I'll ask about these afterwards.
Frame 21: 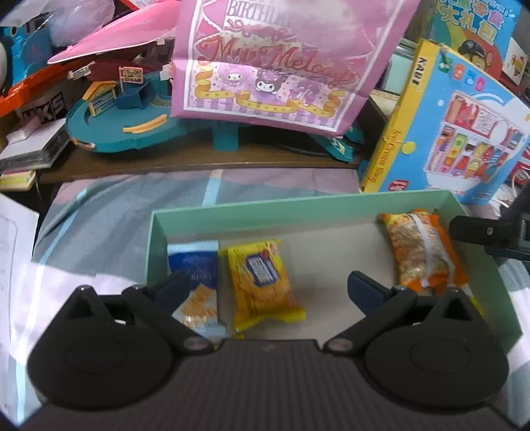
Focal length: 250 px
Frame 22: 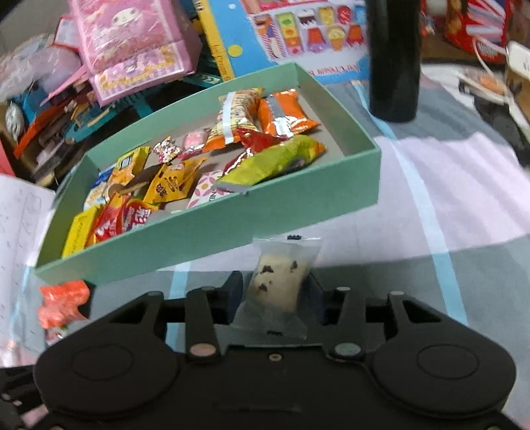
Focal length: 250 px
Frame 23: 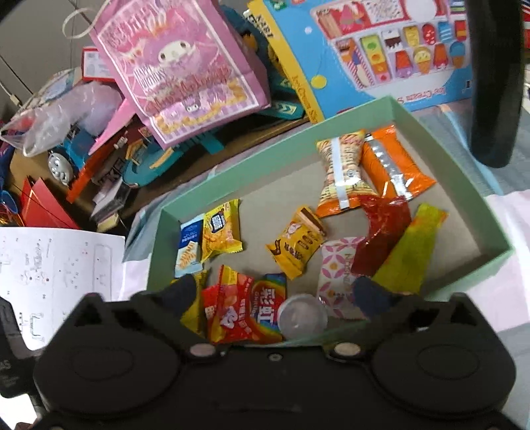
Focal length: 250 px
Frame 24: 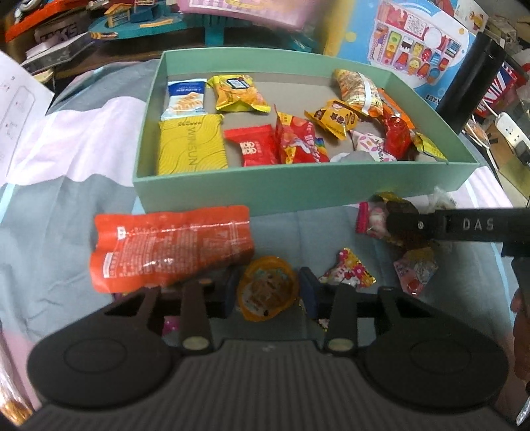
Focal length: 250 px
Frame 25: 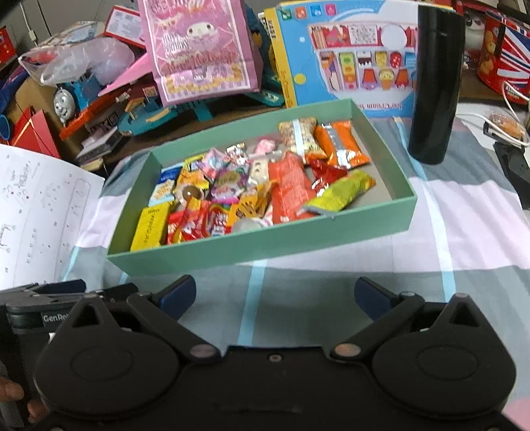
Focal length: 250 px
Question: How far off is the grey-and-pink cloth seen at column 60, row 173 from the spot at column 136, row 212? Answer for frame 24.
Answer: It comes to 11.8 cm.

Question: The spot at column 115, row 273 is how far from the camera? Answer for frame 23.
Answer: About 46.6 cm from the camera.

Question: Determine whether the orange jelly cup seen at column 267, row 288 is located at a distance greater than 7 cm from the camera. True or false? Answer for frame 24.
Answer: true

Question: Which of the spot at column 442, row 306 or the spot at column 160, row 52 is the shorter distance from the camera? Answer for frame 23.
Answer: The spot at column 442, row 306 is closest.

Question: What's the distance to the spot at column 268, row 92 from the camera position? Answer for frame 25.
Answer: I'd say 48.4 cm.

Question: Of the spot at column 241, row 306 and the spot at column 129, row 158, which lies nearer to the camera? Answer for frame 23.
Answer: Should be the spot at column 241, row 306.

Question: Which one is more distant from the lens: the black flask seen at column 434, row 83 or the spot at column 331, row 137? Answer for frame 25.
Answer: The farther one is the spot at column 331, row 137.

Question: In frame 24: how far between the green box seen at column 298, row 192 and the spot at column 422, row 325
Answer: Around 13.9 cm, point to point.

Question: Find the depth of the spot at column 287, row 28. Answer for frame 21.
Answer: Depth: 17.5 cm.

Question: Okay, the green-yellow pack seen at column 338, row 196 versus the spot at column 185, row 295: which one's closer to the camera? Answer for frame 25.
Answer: Should be the spot at column 185, row 295.

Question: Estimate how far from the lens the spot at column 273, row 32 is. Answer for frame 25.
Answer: 32.0 cm or so.

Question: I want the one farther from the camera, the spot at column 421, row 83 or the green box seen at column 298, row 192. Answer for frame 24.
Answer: The farther one is the spot at column 421, row 83.

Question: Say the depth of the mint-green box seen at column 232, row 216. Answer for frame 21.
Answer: About 23.9 cm.

